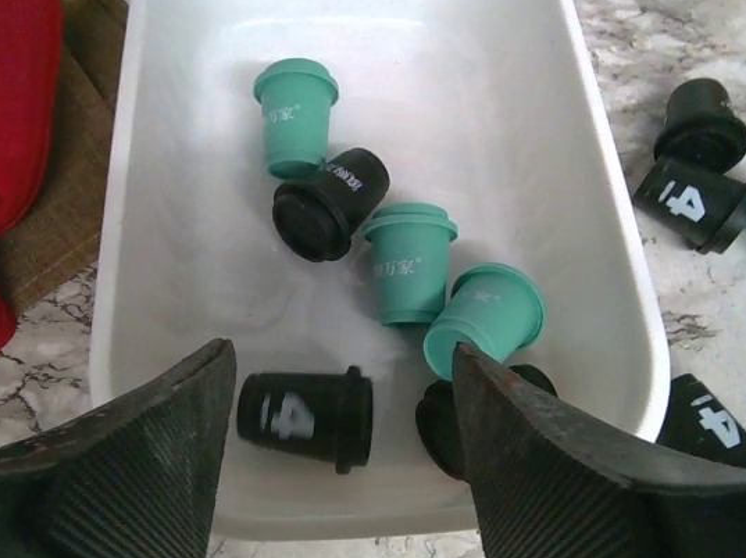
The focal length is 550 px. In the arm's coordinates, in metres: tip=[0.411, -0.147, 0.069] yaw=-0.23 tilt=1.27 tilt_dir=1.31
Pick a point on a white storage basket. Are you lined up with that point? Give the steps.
White storage basket: at (606, 243)
Where the gripper would land if lowered vertically: (321, 376)
Offset right in the image ≈ 0.091 m
Offset up in the image ≈ 0.040 m
Image right, in the arm's axes = (cos(yaw), sin(yaw)) = (cos(-0.23), sin(-0.23)) = (0.974, -0.228)
Image up, in the arm's axes = (-sin(yaw), cos(yaw)) = (0.228, 0.974)
Move = offset right × image right + offset up × image up = 0.091 × (0.974, -0.228) + 0.040 × (0.228, 0.974) = (0.098, 0.018) m
Goal = tip + move = (0.411, -0.147) + (0.098, 0.018) = (0.509, -0.129) m
Length of the move = √(0.098² + 0.018²) = 0.100 m
Lined up (within 0.02 m)? 0.100 ≥ 0.02, so no
